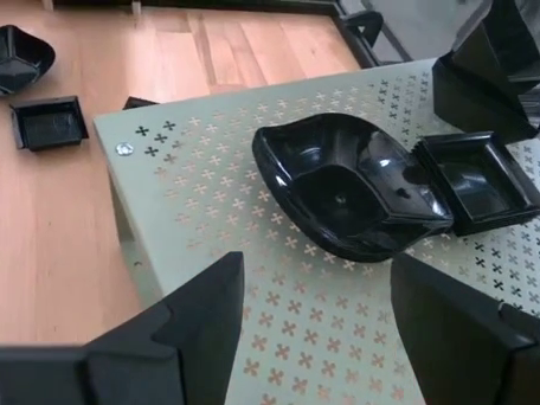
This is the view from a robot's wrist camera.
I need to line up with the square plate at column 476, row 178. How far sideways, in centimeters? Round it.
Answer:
11 right
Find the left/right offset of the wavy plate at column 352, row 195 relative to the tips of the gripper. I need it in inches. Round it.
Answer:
1 right
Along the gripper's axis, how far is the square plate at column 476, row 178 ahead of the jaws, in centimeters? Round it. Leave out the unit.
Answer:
14
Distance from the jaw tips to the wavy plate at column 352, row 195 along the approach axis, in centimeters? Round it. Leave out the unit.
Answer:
9
